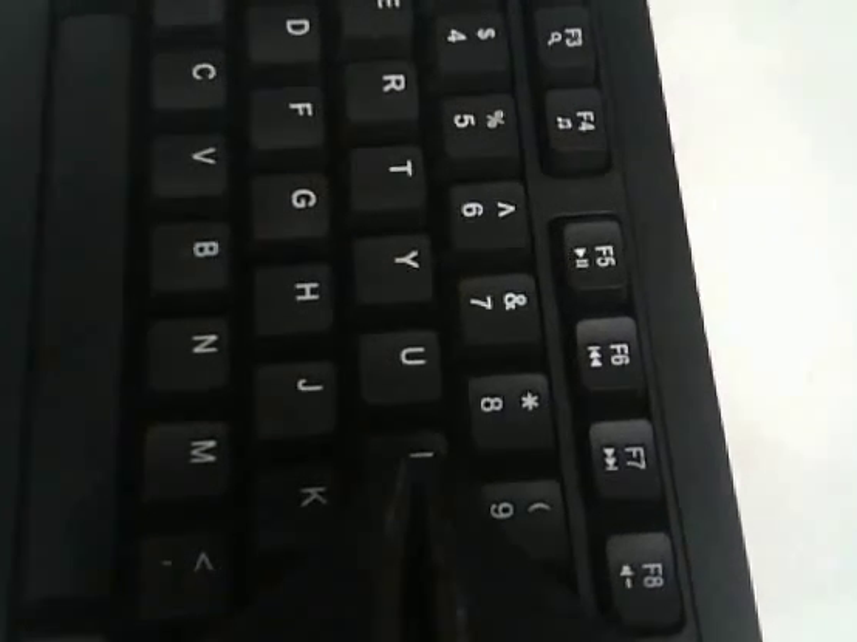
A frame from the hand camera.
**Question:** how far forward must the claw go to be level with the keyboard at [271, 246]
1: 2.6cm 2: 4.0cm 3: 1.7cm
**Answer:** 2

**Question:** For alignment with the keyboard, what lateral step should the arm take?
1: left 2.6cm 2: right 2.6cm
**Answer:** 1

